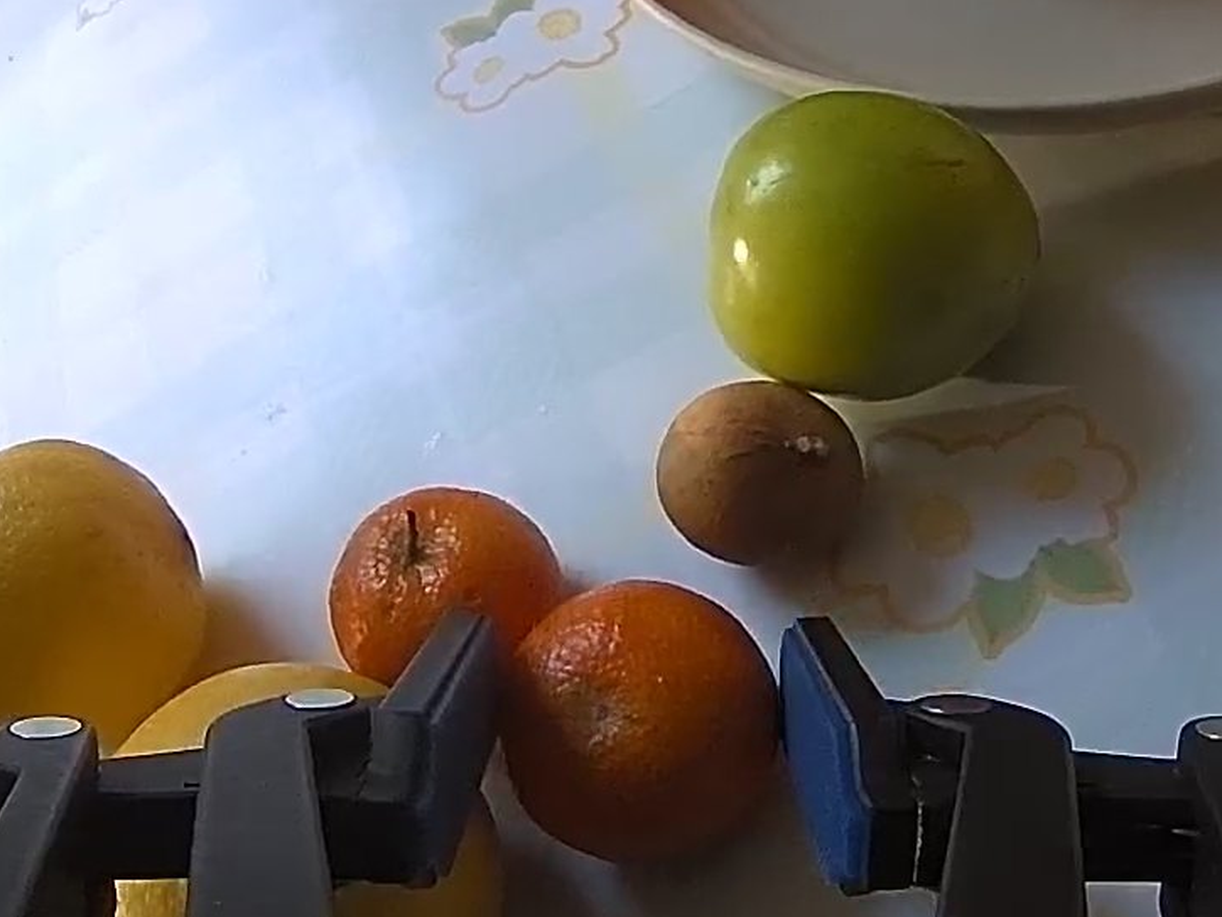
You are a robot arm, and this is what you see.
1. What's the grasp width for the brown fruit near (763, 470)? Measure in centimetres.
3 cm.
2. What is the distance between the camera and the green apple near (863, 247)? Measure in centimetres.
17 cm.
3. At what distance from the camera does the mandarin near (640, 716) appear? Measure in centimetres.
13 cm.
4. Give me the range from the camera to the brown fruit near (763, 470). Measure in centimetres.
17 cm.
